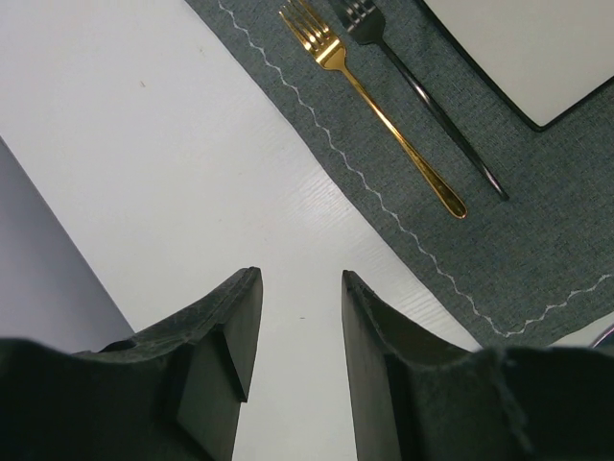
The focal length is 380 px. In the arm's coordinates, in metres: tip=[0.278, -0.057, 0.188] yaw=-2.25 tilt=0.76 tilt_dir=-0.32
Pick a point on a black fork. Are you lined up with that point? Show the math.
Black fork: pixel (361, 18)
Where the gripper would land if lowered straight down: (375, 217)
Gap right in the picture ≈ -0.014 m
Gap up in the picture ≈ 0.151 m
Picture right, in the arm's axes = (cos(yaw), sin(yaw)) = (cos(-2.25), sin(-2.25)) = (-0.628, -0.778)
Picture up, in the arm's axes = (-sin(yaw), cos(yaw)) = (0.778, -0.628)
Move = gap right × picture right + gap up × picture up = -0.014 × (-0.628, -0.778) + 0.151 × (0.778, -0.628) = (0.126, -0.084) m
New position = tip + move = (0.278, -0.057) + (0.126, -0.084) = (0.404, -0.141) m
Length of the move = √(0.126² + (-0.084)²) = 0.151 m
Lined up (within 0.02 m)? 0.151 ≥ 0.02, so no
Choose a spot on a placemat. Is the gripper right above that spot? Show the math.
Placemat: pixel (521, 269)
Where the gripper would land if lowered straight down: (375, 217)
Gap right in the picture ≈ 0.113 m
Gap up in the picture ≈ -0.035 m
Picture right, in the arm's axes = (cos(yaw), sin(yaw)) = (cos(-2.25), sin(-2.25)) = (-0.628, -0.778)
Picture up, in the arm's axes = (-sin(yaw), cos(yaw)) = (0.778, -0.628)
Move = gap right × picture right + gap up × picture up = 0.113 × (-0.628, -0.778) + (-0.035) × (0.778, -0.628) = (-0.098, -0.066) m
New position = tip + move = (0.278, -0.057) + (-0.098, -0.066) = (0.180, -0.123) m
Length of the move = √((-0.098)² + (-0.066)²) = 0.118 m
Lined up (within 0.02 m)? 0.118 ≥ 0.02, so no
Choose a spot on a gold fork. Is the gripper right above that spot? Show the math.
Gold fork: pixel (301, 18)
Where the gripper would land if lowered straight down: (375, 217)
Gap right in the picture ≈ -0.063 m
Gap up in the picture ≈ 0.157 m
Picture right, in the arm's axes = (cos(yaw), sin(yaw)) = (cos(-2.25), sin(-2.25)) = (-0.628, -0.778)
Picture up, in the arm's axes = (-sin(yaw), cos(yaw)) = (0.778, -0.628)
Move = gap right × picture right + gap up × picture up = -0.063 × (-0.628, -0.778) + 0.157 × (0.778, -0.628) = (0.162, -0.050) m
New position = tip + move = (0.278, -0.057) + (0.162, -0.050) = (0.440, -0.107) m
Length of the move = √(0.162² + (-0.050)²) = 0.170 m
Lined up (within 0.02 m)? 0.170 ≥ 0.02, so no
